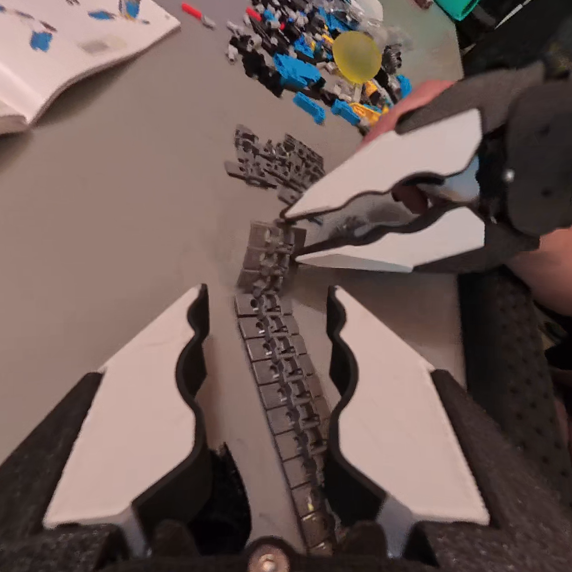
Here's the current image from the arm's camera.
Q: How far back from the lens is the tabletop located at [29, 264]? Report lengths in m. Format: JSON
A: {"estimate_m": 0.150}
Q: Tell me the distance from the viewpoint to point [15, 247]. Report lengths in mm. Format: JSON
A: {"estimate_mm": 150}
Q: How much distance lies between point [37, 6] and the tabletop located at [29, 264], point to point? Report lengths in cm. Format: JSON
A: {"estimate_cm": 16.2}
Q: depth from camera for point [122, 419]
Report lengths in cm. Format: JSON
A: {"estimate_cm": 7.5}
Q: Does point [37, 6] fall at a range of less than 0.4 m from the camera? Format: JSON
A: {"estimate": true}
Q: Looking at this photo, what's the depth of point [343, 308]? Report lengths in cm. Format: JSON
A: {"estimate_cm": 12.0}
